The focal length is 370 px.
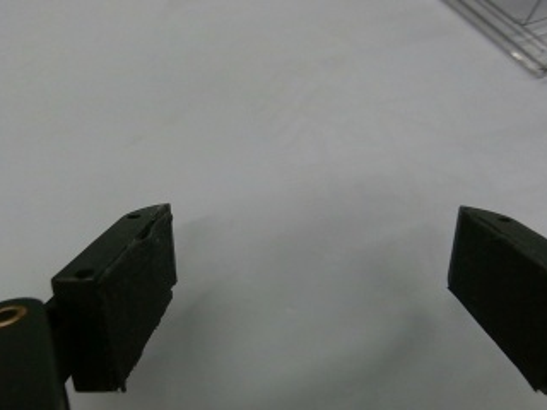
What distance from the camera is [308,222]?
0.135m

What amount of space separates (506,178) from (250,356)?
114mm

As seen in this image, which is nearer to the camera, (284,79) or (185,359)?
(185,359)

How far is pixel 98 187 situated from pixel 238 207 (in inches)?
2.21

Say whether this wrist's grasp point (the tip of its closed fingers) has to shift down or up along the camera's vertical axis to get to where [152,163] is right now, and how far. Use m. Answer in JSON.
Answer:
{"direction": "up", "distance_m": 0.024}

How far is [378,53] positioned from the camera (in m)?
0.176

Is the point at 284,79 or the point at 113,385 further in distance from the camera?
the point at 284,79

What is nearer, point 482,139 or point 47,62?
point 482,139

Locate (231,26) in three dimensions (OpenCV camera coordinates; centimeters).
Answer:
(-2.1, -9.2, 19.0)

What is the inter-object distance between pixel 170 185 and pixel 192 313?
51mm

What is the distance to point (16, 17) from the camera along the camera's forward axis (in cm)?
20.0

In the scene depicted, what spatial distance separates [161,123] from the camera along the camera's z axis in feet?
0.524

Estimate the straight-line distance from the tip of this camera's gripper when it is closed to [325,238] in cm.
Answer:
2.0

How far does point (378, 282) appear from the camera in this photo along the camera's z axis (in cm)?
12.3

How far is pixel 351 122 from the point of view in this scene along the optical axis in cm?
15.7

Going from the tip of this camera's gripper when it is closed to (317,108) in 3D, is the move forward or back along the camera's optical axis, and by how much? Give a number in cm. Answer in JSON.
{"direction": "forward", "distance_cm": 4.8}

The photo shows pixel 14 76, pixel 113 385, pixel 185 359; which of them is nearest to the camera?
pixel 113 385

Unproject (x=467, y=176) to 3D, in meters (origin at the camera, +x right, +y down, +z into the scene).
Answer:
(0.075, -0.011, 0.142)

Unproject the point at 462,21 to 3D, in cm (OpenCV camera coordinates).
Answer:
(9.5, -9.2, 18.4)

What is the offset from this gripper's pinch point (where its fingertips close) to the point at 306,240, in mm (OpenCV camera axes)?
(1, 5, 18)

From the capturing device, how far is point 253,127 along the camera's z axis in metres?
0.157

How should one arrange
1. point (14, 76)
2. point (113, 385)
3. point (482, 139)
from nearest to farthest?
1. point (113, 385)
2. point (482, 139)
3. point (14, 76)

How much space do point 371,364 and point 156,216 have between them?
7.7cm

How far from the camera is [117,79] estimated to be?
174 millimetres

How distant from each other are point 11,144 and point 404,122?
0.546 feet

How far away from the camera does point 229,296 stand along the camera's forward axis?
0.122m
